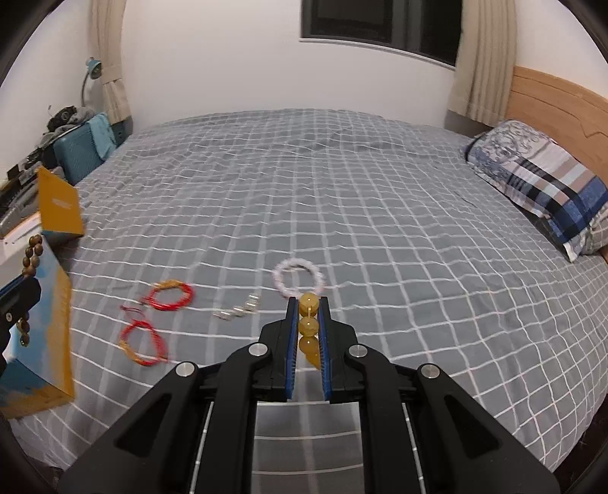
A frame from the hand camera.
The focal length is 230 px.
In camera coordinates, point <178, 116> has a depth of 93.3 centimetres.
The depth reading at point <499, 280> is 29.4 centimetres.
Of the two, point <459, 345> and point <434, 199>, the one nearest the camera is point <459, 345>.
